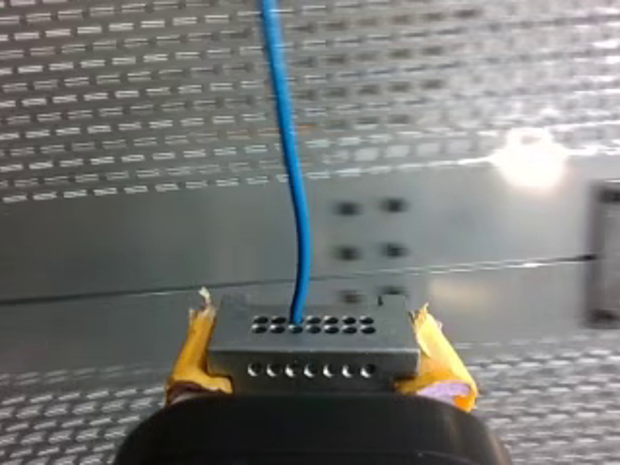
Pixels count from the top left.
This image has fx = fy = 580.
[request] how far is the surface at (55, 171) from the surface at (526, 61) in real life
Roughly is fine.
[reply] 31 cm
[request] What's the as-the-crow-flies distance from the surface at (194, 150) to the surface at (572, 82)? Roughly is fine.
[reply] 24 cm
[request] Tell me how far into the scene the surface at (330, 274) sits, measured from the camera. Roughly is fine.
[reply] 39 cm
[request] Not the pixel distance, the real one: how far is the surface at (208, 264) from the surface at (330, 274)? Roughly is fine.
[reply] 8 cm
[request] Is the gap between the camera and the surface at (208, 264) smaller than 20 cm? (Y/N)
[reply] N
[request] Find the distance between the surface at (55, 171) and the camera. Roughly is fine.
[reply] 38 cm
